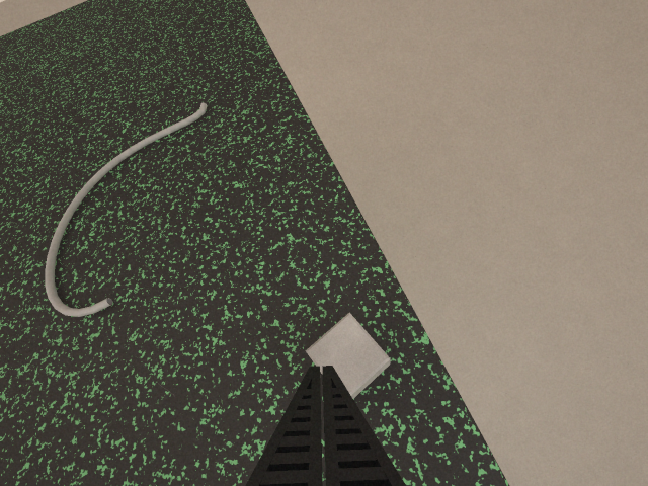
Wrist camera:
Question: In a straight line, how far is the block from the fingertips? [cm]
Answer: Close to 6.4 cm.

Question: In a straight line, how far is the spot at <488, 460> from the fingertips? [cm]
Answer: Close to 13.1 cm.

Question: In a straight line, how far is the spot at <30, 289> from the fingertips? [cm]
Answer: Close to 33.3 cm.

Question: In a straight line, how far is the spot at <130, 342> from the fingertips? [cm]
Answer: Close to 20.6 cm.

